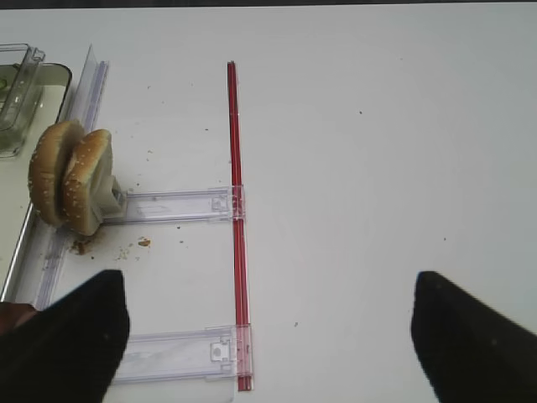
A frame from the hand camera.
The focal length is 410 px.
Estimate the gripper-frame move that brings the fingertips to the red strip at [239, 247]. 1.1 in left, 4.6 in down, 9.2 in forward.
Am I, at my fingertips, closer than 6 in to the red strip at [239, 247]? No.
